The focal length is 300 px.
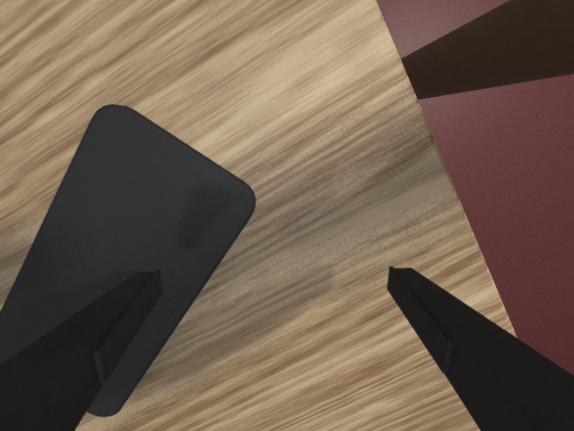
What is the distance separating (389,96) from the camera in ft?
0.419

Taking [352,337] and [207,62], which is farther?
[352,337]

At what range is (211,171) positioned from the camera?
0.128 m

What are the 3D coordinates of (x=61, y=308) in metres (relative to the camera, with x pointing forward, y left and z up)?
(0.146, 0.109, -0.045)

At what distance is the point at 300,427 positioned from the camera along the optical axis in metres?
0.182

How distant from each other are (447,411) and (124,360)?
18.6 cm

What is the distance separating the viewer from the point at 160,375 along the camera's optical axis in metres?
0.169

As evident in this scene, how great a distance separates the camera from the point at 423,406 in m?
0.178

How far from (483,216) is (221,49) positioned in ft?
4.035

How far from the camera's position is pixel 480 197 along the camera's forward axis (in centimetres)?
107.6

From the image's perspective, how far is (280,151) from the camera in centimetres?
13.4

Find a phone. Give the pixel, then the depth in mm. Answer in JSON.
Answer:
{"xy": [123, 231], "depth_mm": 135}

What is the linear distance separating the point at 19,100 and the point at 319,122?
12.6cm

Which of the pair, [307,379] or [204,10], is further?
[307,379]

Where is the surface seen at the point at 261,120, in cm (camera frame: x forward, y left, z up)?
(13.0, 1.1, 4.1)

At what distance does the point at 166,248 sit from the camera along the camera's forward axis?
0.452ft

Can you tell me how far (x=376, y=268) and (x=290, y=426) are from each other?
4.45 inches

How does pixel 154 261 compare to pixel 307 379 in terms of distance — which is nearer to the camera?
pixel 154 261
